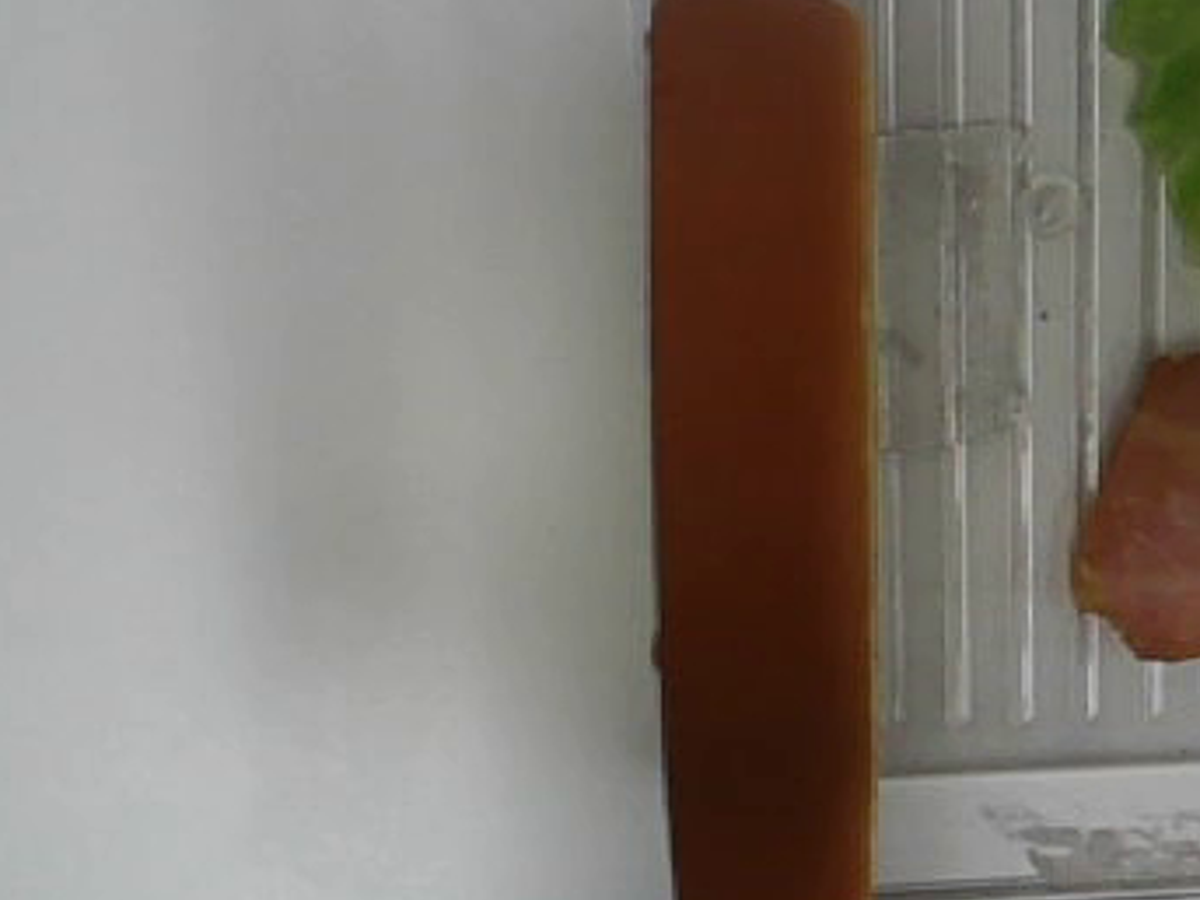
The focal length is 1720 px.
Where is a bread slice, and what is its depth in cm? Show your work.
Location: (764, 453)
Edges: (655, 478), (869, 478)
Apparent span = 869 − 655 = 214 px
Real span ≈ 1.9 cm
Distance = focal length × real span ÷ apparent span = 1720 × 1.9 ÷ 214 = 15.3 cm
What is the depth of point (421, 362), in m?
0.270
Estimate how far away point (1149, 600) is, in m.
0.280
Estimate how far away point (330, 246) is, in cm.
26.7
